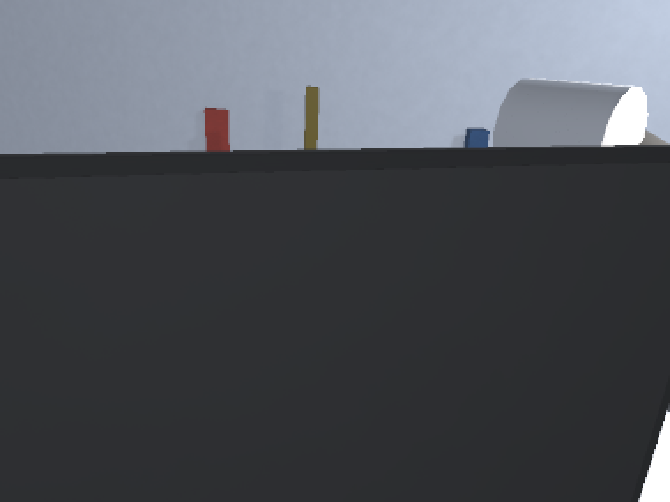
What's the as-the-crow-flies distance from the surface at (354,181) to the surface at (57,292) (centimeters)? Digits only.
15.3

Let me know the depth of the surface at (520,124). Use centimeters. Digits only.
65.4

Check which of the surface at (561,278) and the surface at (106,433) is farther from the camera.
surface at (561,278)

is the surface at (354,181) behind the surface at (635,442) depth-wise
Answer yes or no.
No.

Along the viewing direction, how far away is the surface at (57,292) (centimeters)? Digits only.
27.9

